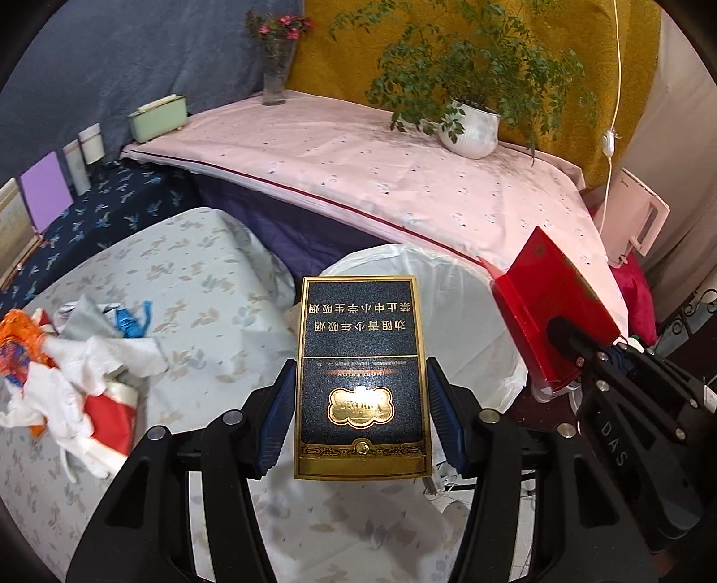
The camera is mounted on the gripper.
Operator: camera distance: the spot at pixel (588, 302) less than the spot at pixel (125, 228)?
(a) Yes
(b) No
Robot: (a)
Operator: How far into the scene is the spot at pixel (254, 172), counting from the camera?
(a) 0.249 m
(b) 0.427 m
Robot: (b)
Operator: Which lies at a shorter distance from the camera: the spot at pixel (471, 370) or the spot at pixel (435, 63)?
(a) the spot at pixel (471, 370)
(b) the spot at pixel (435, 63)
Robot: (a)
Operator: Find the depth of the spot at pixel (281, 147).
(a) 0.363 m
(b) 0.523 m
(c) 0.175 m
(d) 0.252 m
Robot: (b)
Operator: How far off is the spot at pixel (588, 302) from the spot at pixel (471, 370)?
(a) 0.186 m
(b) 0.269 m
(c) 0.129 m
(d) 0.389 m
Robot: (b)
